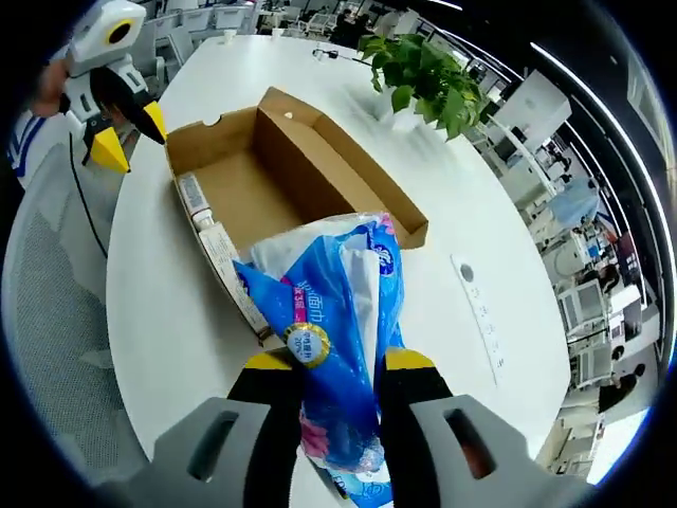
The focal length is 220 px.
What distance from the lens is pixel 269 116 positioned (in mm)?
269

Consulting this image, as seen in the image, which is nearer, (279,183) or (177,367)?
(177,367)

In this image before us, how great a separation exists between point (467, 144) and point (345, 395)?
3.387 ft

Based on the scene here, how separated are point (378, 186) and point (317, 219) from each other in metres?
0.14

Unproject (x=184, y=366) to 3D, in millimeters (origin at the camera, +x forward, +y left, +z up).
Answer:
(177, 172, -129)

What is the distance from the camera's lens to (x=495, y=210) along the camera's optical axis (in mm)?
577

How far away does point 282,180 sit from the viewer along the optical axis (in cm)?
31.5

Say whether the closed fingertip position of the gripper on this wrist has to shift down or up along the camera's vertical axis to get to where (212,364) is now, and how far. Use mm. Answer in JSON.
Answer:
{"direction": "down", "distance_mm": 71}

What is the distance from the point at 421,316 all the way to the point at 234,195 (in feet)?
1.08

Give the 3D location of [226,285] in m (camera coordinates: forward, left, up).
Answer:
(0.178, 0.100, -0.031)

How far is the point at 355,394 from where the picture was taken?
7.0 cm

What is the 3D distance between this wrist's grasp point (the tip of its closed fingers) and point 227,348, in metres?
0.17

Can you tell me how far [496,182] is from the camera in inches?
27.89

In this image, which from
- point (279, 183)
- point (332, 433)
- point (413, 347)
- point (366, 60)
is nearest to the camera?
point (332, 433)

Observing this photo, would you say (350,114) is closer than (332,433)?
No

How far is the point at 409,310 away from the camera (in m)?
0.31

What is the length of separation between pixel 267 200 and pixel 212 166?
11.9 cm

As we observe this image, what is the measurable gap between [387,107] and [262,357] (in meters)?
0.61

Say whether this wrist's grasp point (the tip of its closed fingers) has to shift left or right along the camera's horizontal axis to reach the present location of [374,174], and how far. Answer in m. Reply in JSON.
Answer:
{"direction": "right", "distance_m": 0.049}

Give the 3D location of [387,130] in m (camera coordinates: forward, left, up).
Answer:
(0.544, -0.132, 0.329)

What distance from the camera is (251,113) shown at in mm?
274

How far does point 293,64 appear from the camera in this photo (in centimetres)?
63.1

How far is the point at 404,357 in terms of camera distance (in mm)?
82

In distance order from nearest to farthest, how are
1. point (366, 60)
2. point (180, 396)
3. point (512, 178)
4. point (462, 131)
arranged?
point (180, 396) < point (462, 131) < point (366, 60) < point (512, 178)

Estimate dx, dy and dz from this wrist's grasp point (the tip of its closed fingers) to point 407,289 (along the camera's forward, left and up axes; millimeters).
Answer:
(196, -92, -5)

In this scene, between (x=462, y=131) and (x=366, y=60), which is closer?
(x=462, y=131)

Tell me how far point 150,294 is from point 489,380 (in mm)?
554
